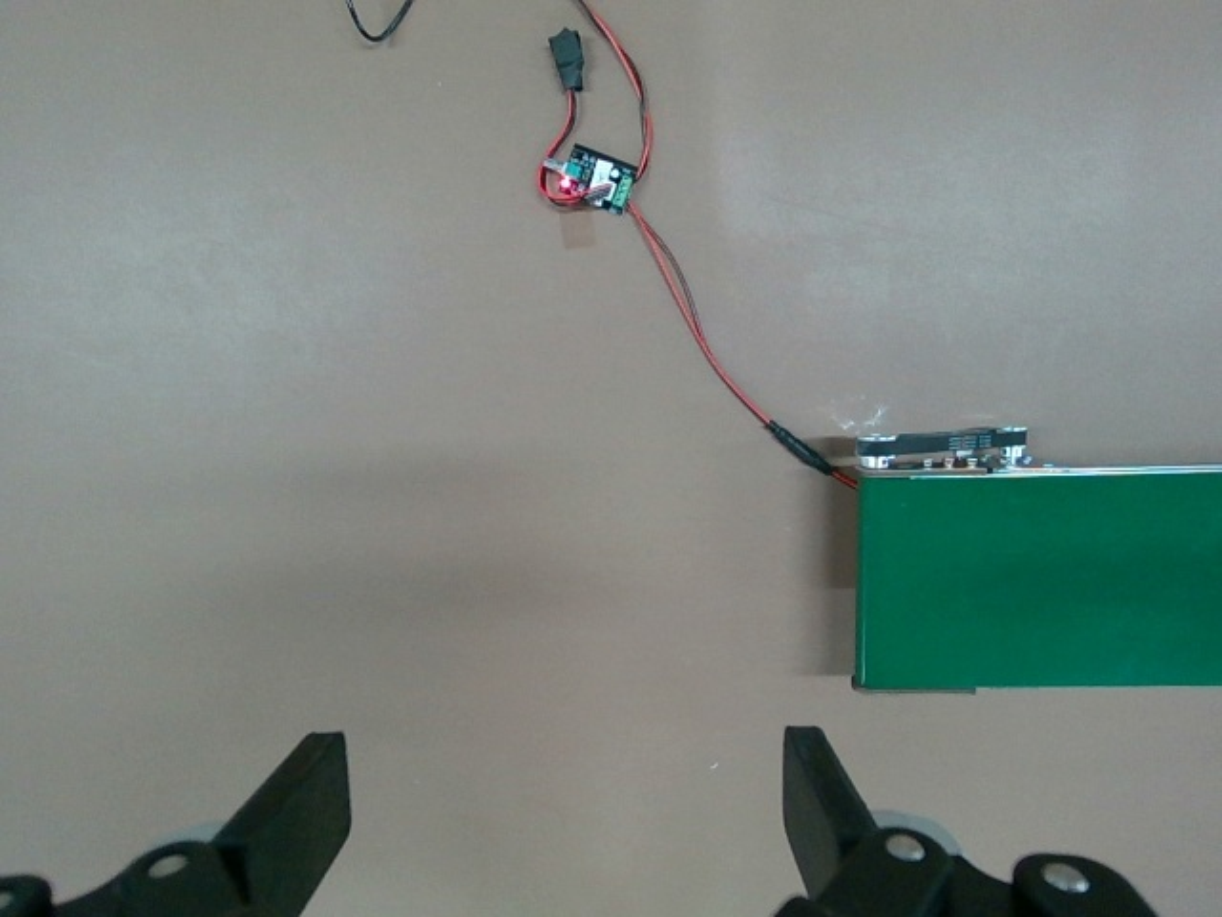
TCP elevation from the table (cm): 40.8
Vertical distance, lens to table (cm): 55.8
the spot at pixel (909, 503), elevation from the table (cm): 6.8
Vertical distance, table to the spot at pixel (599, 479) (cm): 0.0
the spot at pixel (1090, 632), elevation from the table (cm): 7.1
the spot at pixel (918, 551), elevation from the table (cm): 6.8
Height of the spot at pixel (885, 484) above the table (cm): 6.7
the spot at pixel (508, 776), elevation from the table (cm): 0.0
